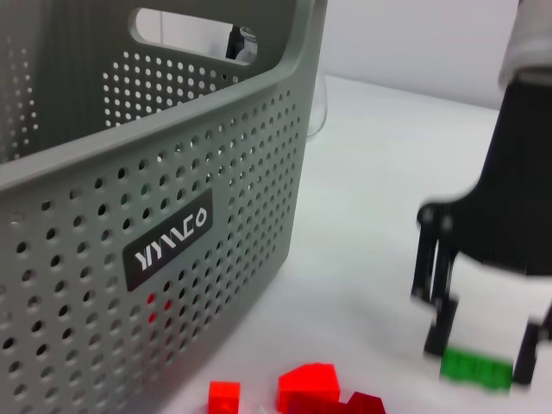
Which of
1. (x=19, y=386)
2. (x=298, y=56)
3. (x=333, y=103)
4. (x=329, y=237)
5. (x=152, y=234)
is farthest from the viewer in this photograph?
(x=333, y=103)

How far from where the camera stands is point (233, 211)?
0.263 meters

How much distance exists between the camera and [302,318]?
33.5cm

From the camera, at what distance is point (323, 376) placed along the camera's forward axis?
0.910ft

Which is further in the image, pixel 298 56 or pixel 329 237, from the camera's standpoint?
pixel 329 237

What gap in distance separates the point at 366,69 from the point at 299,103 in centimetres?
61.4

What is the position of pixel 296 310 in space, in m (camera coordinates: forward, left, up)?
(0.341, -0.017, -0.065)

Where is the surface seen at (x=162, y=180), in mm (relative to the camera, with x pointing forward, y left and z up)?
(203, 42, 12)

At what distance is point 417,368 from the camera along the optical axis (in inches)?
11.96

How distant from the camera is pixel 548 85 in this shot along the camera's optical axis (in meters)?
0.198

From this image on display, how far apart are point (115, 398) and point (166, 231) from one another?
7.3 cm

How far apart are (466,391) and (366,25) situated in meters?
0.687

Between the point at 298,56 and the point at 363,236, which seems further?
the point at 363,236

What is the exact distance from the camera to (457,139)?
0.664 metres

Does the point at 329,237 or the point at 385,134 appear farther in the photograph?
the point at 385,134

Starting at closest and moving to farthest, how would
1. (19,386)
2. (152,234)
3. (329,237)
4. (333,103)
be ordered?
1. (19,386)
2. (152,234)
3. (329,237)
4. (333,103)

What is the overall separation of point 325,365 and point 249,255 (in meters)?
0.073

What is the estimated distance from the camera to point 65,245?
0.559ft

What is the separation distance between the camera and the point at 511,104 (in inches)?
8.24

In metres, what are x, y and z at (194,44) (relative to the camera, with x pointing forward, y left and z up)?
(0.618, 0.089, 0.195)

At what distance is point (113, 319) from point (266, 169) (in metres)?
0.121

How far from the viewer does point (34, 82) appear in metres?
0.418

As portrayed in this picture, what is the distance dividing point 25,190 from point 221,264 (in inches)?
5.23
